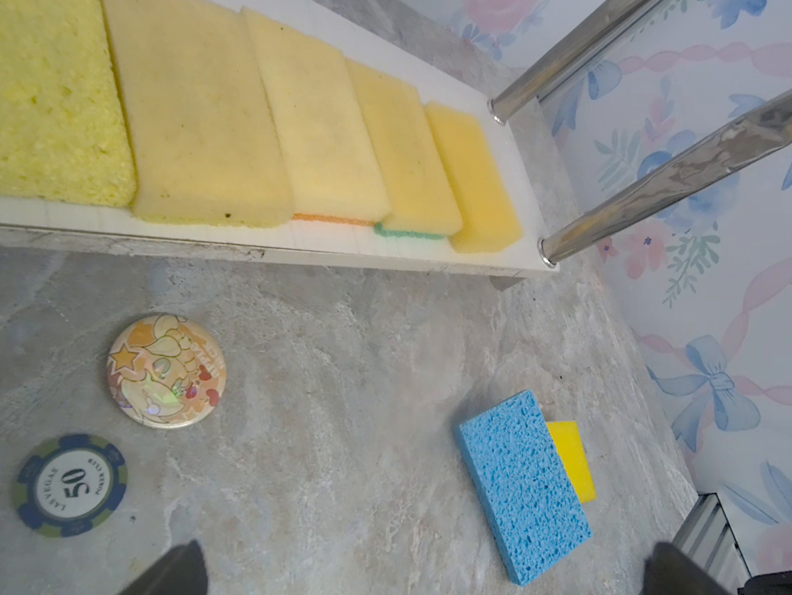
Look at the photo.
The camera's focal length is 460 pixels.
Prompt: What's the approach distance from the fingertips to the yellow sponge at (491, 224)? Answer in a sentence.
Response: The axial distance from the jaws to the yellow sponge at (491, 224) is 11.0in.

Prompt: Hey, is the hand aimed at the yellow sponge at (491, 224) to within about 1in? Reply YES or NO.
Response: NO.

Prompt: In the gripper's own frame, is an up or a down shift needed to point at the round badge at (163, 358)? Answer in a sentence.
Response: To aim directly at the round badge at (163, 358), the end effector must shift, in its own frame, down.

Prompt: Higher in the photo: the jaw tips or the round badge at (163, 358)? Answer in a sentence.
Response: In the photo, the round badge at (163, 358) appears higher than the jaw tips.

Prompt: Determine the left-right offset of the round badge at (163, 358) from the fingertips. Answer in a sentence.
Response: The sideways correction needed to align the end effector with the round badge at (163, 358) is 5.2in left.

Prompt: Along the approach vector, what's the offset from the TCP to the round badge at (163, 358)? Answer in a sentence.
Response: In the pointing direction, the distance still to close between the jaws and the round badge at (163, 358) is 5.6in.

